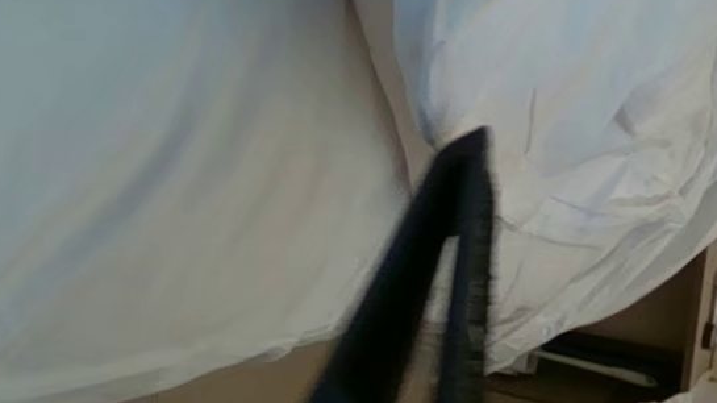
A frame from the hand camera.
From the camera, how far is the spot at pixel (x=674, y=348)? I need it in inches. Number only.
61.0

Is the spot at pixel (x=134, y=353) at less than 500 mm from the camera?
Yes.

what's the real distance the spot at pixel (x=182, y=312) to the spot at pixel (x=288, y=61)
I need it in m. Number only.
0.082

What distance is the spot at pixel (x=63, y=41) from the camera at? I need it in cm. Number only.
19.7

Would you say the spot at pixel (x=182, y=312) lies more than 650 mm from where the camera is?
No.

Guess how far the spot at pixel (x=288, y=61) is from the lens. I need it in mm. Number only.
254

